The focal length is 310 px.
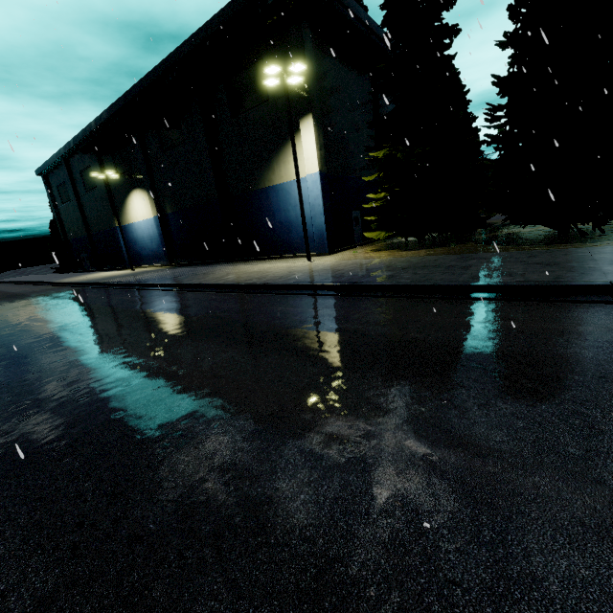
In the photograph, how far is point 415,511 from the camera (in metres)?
2.32

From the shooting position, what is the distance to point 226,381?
4.86m

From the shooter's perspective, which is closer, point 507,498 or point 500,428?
point 507,498

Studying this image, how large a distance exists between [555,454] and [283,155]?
21.9 metres

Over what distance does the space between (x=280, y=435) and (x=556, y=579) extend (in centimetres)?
239

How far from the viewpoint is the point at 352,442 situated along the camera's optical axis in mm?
3148

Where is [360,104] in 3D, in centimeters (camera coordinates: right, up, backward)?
(421, 1569, -2386)

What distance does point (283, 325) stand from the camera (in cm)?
732

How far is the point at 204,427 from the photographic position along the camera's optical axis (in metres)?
3.75

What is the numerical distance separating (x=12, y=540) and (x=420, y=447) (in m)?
3.62

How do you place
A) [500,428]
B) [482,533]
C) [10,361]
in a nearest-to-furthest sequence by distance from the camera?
[482,533] < [500,428] < [10,361]

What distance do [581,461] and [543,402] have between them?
0.86 metres

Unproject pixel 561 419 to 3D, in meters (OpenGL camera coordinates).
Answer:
(2.54, -1.12, -3.05)

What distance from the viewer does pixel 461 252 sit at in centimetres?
1368

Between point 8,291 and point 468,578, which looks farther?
point 8,291

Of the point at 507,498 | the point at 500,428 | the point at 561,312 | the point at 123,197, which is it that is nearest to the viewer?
the point at 507,498

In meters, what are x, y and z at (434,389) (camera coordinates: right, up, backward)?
(1.61, -1.04, -3.86)

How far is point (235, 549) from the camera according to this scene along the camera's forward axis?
7.34 feet

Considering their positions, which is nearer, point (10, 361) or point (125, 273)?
point (10, 361)

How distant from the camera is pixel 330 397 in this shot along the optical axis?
402 cm

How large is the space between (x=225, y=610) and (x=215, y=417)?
2.21 m

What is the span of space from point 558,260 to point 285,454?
975 cm

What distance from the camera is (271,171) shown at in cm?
2181
